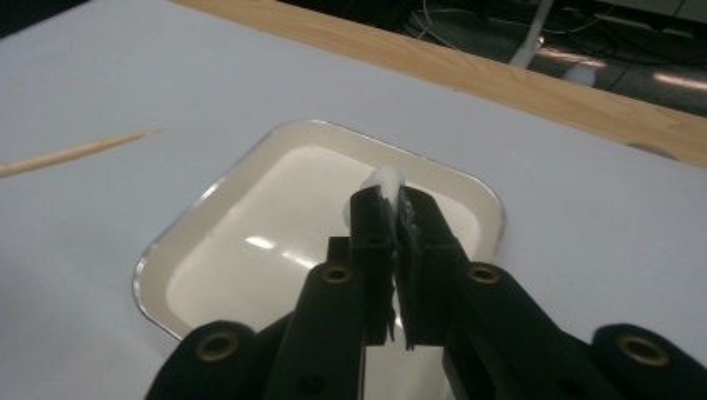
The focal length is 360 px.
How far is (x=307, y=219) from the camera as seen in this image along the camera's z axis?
0.210m

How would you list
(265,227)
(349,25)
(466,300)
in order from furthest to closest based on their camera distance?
(349,25), (265,227), (466,300)

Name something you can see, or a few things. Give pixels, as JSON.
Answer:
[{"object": "small white marshmallow", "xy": [384, 177]}]

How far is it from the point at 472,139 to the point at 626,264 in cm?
11.8

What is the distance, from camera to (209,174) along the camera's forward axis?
9.25 inches

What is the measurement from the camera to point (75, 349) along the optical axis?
16.6cm

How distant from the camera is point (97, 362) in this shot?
0.162 m

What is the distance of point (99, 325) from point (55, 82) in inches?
9.34

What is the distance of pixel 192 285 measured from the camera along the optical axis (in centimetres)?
18.4

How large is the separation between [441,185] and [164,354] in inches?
6.64

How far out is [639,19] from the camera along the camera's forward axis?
1549 millimetres

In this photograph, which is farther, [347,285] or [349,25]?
[349,25]

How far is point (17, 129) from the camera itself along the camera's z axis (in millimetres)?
262

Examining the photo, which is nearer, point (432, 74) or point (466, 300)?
point (466, 300)

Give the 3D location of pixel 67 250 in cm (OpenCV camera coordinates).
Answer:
(-15.7, 2.8, 19.8)

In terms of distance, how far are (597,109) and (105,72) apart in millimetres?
424

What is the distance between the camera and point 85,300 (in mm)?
180

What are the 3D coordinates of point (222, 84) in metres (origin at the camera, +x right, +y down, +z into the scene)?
(-0.107, -0.095, 0.297)
